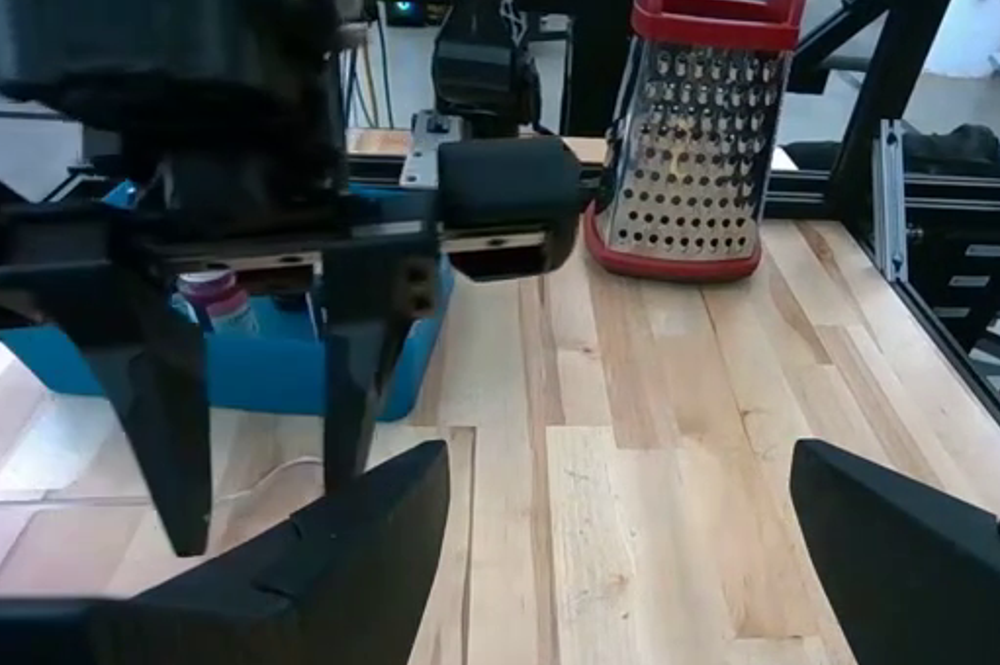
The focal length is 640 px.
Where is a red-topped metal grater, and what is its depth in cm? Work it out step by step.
Position in the image: (691, 141)
Edge pixels: (615, 117), (773, 145)
Span in the image = sqrt((773 - 615)^2 + (145 - 117)^2) = 160 px
Real span: about 12.2 cm
Depth = focal length * real span / span in the image = 640 * 12.2 / 160 = 48.8 cm
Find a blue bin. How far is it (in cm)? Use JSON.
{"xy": [261, 356], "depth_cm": 35.6}
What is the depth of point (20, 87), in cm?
11.1
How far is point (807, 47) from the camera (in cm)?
53.0
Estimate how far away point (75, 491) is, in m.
0.34
